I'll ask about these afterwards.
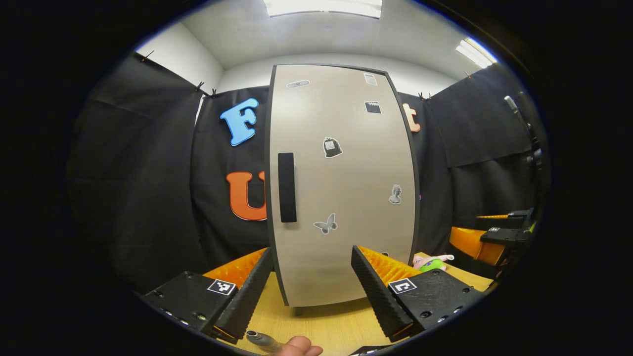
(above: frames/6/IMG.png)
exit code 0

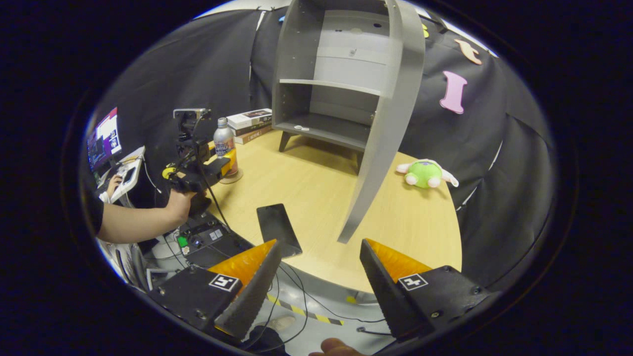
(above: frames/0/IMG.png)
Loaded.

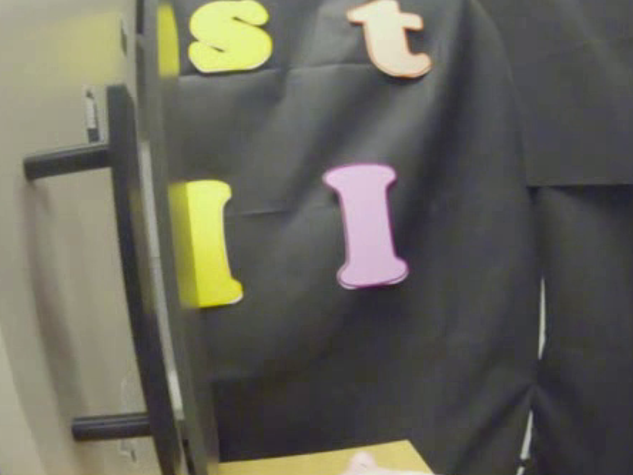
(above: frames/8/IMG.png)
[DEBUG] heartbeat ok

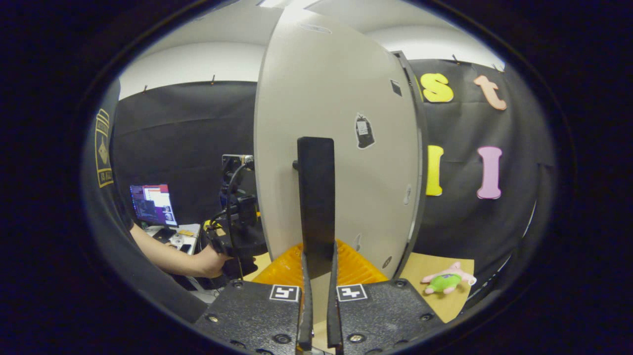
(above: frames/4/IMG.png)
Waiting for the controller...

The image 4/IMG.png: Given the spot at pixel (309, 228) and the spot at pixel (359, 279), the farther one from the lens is the spot at pixel (309, 228).
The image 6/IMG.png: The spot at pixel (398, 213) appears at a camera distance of 12.6 in.
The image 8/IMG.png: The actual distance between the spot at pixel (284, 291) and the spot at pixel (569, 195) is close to 27.2 in.
